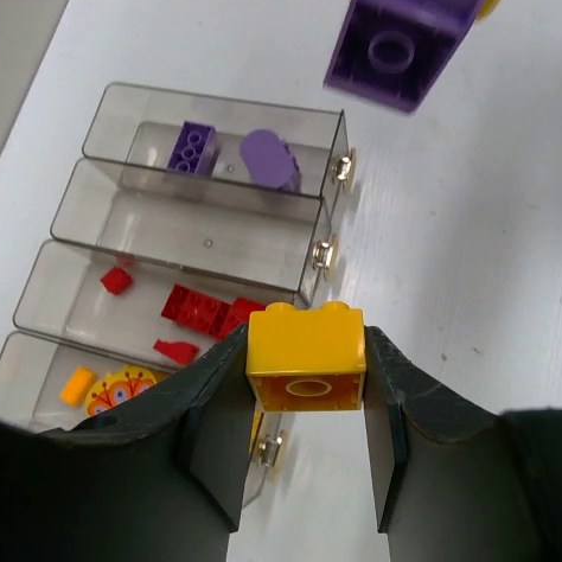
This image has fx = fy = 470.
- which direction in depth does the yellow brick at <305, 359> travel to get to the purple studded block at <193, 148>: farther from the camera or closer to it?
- Farther.
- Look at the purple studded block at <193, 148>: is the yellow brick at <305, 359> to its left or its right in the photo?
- Right.
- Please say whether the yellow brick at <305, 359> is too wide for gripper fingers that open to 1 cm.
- Yes.
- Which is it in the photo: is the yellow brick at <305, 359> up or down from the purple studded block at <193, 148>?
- Down.
